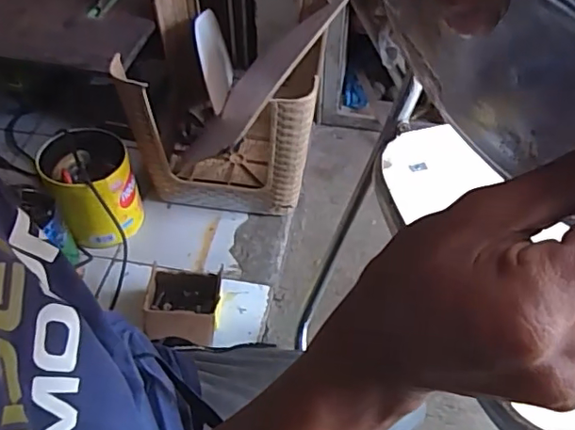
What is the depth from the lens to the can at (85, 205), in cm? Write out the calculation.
Opposite edges: (58, 133), (118, 245)
True size across the view ≈ 22.1 cm
Size in the image = √((118 - 58)² + (245 - 133)²) = 127 px
Focal length ≈ 550 px
Depth = focal length · true size / size in the image = 550 · 22.1 / 127 = 95.7 cm
